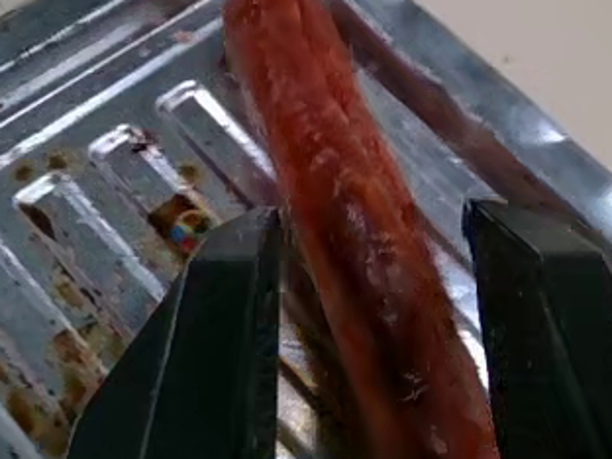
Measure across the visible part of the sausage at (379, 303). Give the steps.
True size ≈ 1.6 cm
Opposite edges: (328, 320), (442, 283)
Size in pixels = √((442 - 328)² + (320 - 283)²) = 120 px
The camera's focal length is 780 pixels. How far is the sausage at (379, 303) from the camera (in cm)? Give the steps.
Distance = focal length · true size / size in pixels = 780 · 1.6 / 120 = 10.4 cm
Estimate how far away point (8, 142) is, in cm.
10.9
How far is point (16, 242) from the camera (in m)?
0.10
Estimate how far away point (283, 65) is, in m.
0.12
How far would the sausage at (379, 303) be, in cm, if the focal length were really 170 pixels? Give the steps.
Distance = focal length · true size / size in pixels = 170 · 1.6 / 120 = 2.3 cm
